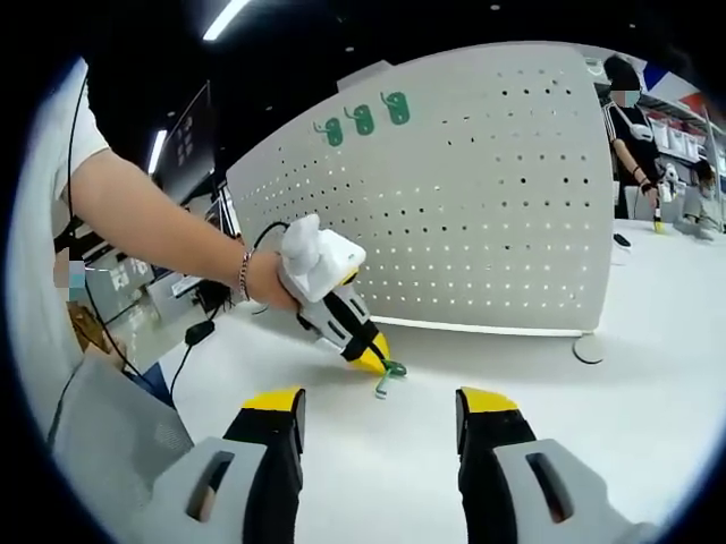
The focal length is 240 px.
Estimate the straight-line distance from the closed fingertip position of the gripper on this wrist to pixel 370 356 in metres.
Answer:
0.151

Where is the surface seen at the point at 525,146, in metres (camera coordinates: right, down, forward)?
(0.160, -0.142, 0.192)

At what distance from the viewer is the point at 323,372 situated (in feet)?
1.041

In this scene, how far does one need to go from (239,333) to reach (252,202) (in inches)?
11.73

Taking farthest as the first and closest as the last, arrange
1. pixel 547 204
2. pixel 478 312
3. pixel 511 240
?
pixel 478 312
pixel 511 240
pixel 547 204

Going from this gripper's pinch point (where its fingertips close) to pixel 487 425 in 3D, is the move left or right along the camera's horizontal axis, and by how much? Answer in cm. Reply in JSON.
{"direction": "right", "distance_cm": 2.9}

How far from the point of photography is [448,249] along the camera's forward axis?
0.296 metres

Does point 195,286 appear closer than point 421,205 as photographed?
No

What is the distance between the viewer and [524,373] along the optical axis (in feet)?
0.741

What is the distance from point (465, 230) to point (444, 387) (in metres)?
0.187

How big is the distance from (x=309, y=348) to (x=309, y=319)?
6.23 inches

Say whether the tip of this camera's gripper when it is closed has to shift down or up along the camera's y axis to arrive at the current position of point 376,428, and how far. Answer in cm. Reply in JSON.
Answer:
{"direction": "down", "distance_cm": 10.1}

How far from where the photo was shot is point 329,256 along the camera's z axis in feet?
0.709

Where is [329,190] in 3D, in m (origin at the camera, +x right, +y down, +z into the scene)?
(-0.073, -0.135, 0.347)

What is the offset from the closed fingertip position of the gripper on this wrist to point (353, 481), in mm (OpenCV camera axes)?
(-33, 128, 31)

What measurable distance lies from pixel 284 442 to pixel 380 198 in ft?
0.984

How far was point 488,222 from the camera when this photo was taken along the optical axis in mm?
254

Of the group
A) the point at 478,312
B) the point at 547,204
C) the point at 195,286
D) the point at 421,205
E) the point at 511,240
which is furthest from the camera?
the point at 195,286

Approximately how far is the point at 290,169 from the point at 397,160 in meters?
0.201

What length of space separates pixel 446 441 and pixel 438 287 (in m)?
0.203

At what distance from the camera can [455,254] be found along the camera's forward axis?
294 millimetres

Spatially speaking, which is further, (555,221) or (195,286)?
(195,286)

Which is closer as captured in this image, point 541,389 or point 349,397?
point 541,389

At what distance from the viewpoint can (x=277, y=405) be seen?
83 millimetres

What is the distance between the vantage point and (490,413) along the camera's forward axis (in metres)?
0.076

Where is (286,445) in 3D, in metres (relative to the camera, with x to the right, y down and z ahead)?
(-0.030, 0.056, 0.062)

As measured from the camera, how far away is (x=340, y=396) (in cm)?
26.9
